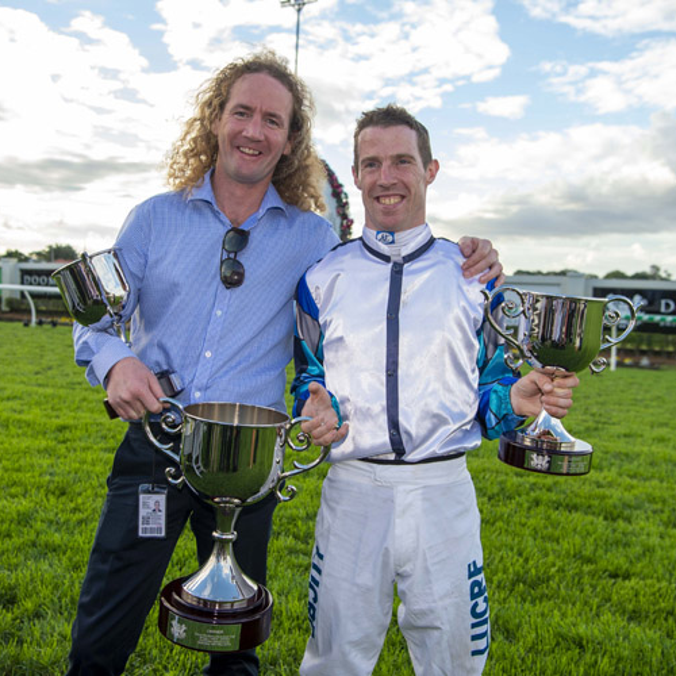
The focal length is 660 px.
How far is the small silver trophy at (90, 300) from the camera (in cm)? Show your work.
Edge pixels: (114, 249), (115, 332)
True span ≈ 24.2 cm
Span in the image = √((115 − 114)² + (332 − 249)²) = 83 px
Distance = focal length × true span / span in the image = 660 × 24.2 / 83 = 192.4 cm
